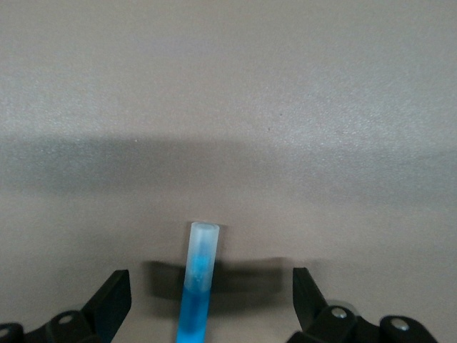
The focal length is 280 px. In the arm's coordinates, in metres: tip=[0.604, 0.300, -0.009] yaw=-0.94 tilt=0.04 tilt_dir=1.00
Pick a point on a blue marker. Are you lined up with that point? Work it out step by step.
Blue marker: pixel (203, 232)
Spot straight below the gripper: (211, 273)
Error right in the image ≈ -0.003 m
Error up in the image ≈ 0.028 m
Image right, in the arm's axes = (cos(yaw), sin(yaw)) = (cos(-0.94), sin(-0.94)) = (0.590, -0.808)
Image up, in the arm's axes = (-sin(yaw), cos(yaw)) = (0.808, 0.590)
Move = error right × image right + error up × image up = -0.003 × (0.590, -0.808) + 0.028 × (0.808, 0.590) = (0.021, 0.019) m
New position = tip + move = (0.604, 0.300) + (0.021, 0.019) = (0.625, 0.319) m
Length of the move = √(0.021² + 0.019²) = 0.028 m
Lined up (within 0.02 m)? 0.028 ≥ 0.02, so no
